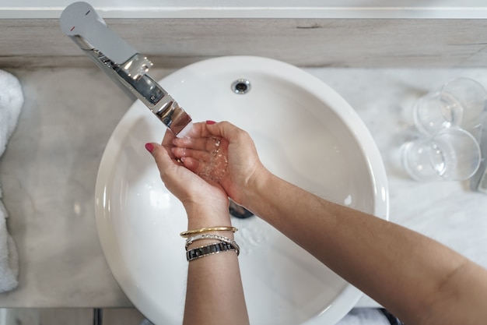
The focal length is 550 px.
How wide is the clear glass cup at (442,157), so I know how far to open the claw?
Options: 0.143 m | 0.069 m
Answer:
0.069 m
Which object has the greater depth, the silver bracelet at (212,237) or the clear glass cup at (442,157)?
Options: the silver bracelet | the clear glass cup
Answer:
the clear glass cup
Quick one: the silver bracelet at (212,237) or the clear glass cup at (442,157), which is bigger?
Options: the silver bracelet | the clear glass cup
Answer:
the clear glass cup
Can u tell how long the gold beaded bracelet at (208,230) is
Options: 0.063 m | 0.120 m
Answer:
0.063 m
